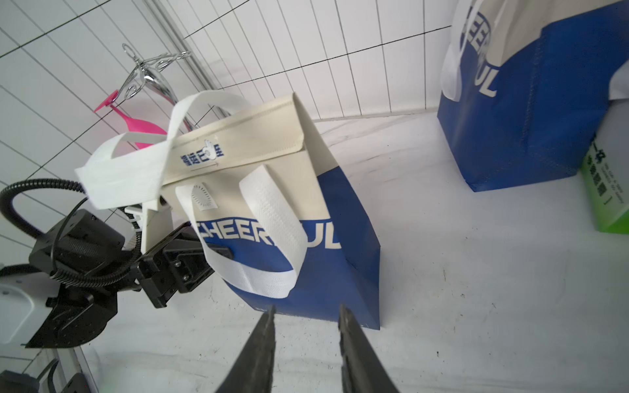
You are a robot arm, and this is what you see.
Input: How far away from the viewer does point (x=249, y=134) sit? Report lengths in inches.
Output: around 5.5 inches
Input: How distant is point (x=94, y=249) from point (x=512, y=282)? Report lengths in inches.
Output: around 19.7 inches
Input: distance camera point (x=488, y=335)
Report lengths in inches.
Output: around 9.3 inches
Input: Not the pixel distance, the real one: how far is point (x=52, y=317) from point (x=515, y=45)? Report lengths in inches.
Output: around 21.9 inches
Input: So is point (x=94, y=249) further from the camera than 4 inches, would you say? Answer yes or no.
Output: yes
